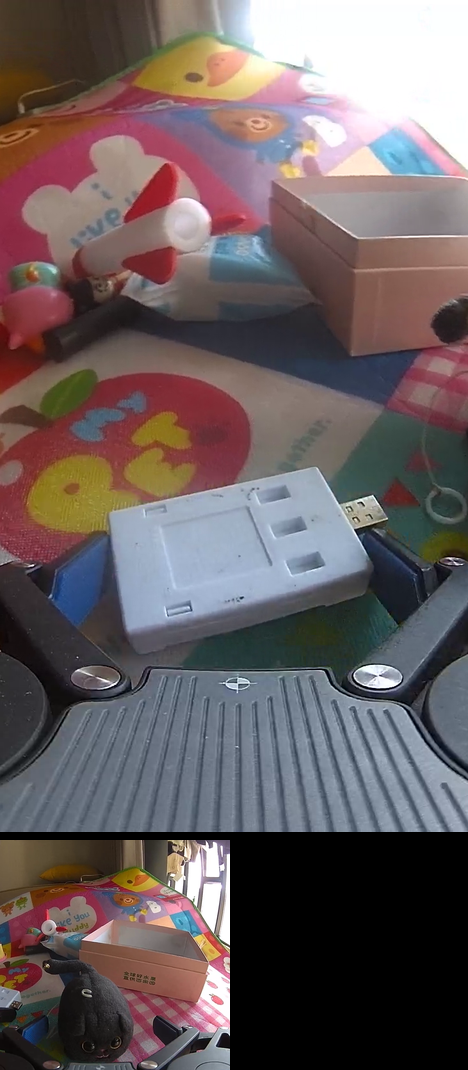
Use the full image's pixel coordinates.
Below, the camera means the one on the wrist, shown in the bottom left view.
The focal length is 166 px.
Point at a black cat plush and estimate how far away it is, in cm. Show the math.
Position in the image: (95, 1014)
Edge pixels: (57, 1015), (126, 999)
Size in the image = √((126 - 57)² + (1015 - 999)²) = 71 px
Physical size ≈ 5.7 cm
Distance = focal length × physical size / size in the image = 166 × 5.7 / 71 = 13.3 cm
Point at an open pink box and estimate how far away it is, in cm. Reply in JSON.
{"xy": [144, 965], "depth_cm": 23.3}
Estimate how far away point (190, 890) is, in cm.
274.8
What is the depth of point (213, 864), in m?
1.778
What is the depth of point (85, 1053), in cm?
11.2
